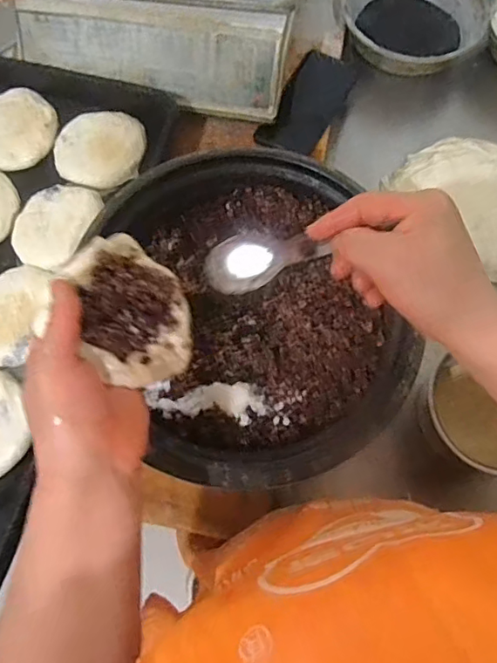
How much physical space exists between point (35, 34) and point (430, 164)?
500 mm

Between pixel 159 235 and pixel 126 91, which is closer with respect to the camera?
pixel 159 235

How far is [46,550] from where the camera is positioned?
297 mm

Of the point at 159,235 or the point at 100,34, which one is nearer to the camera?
the point at 159,235

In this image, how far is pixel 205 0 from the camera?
0.584m

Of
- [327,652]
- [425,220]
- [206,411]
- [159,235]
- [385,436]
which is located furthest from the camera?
[385,436]

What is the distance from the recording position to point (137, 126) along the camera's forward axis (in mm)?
628

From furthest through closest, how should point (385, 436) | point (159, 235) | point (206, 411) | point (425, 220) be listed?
1. point (385, 436)
2. point (159, 235)
3. point (206, 411)
4. point (425, 220)

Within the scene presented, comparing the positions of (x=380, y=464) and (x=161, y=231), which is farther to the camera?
(x=380, y=464)

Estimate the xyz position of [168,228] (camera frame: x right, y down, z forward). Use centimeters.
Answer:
(-7.9, -10.2, 52.1)

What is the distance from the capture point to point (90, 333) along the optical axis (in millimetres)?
351

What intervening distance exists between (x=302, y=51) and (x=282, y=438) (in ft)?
1.754

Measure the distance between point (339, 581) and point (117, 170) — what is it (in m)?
0.501

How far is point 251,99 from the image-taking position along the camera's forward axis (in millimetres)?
627

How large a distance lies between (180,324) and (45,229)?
0.917ft

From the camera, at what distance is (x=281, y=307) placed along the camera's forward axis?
0.483 metres

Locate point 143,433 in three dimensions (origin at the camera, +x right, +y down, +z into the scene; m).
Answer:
(-0.068, 0.065, 0.352)

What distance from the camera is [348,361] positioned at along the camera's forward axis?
1.445ft

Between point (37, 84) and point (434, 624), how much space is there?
683 mm

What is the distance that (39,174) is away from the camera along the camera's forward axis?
0.624 metres

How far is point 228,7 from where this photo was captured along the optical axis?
58.6 centimetres

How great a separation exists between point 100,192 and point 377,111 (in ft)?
1.268

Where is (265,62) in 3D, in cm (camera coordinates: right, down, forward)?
(2.0, -31.5, 60.6)
